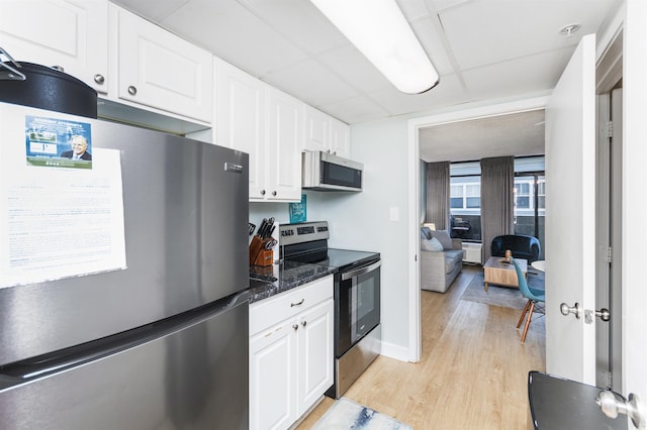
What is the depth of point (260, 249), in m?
1.899
